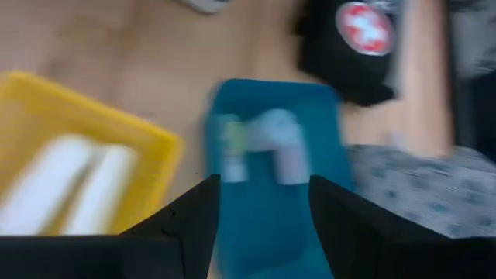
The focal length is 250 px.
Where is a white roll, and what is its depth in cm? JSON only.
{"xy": [91, 214], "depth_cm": 17.9}
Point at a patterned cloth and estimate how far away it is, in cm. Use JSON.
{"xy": [438, 191], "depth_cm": 26.4}
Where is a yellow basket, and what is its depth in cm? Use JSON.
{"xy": [45, 111], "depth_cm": 18.9}
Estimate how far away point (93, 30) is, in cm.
22.6
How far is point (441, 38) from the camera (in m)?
0.470
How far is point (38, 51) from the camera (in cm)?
20.6
